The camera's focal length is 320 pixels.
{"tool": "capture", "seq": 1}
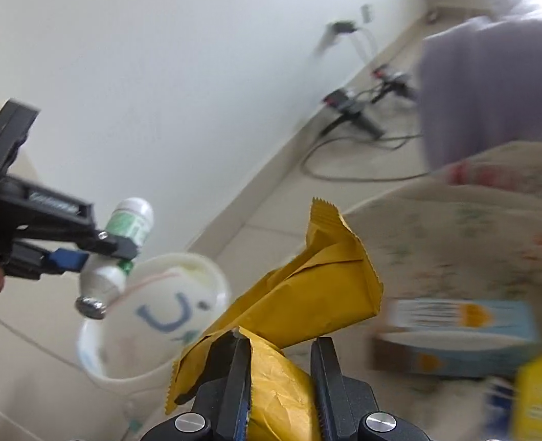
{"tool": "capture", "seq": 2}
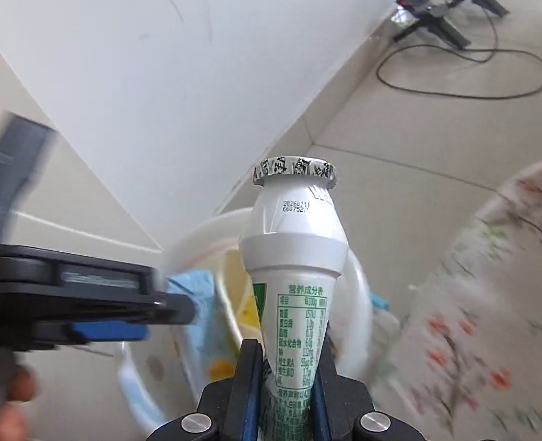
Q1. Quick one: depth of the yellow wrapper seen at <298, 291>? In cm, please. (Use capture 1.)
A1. 12.0

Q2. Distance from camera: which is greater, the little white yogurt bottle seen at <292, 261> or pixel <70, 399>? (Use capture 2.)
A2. pixel <70, 399>

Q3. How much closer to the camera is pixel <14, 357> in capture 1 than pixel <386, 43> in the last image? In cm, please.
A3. 61.9

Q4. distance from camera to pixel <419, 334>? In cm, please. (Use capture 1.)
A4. 19.1

